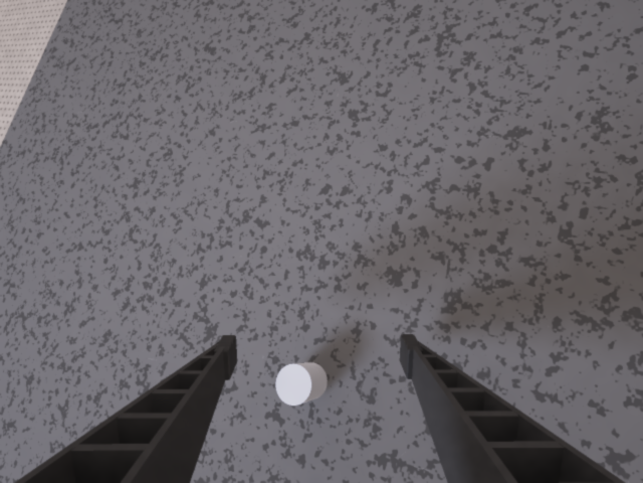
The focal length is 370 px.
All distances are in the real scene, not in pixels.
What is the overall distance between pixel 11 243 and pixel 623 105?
43.9cm

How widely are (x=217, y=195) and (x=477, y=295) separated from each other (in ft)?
0.57

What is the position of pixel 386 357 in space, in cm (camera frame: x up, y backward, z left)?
(-5.9, -18.9, -3.3)

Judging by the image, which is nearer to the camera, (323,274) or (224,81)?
(323,274)

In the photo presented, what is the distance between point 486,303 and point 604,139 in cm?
9.9

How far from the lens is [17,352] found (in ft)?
0.92

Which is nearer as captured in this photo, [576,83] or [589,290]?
[589,290]

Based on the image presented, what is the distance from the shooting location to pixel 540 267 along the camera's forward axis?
176mm

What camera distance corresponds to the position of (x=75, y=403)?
0.25 meters

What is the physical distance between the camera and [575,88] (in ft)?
0.63

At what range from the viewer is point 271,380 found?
206 millimetres

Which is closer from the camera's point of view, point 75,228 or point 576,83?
point 576,83

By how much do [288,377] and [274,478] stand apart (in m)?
0.06

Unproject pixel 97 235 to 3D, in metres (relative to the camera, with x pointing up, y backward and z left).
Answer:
(0.004, -0.283, 0.170)

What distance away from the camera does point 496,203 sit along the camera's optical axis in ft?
0.62

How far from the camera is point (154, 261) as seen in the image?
0.26 metres

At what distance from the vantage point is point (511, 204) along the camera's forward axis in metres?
0.19

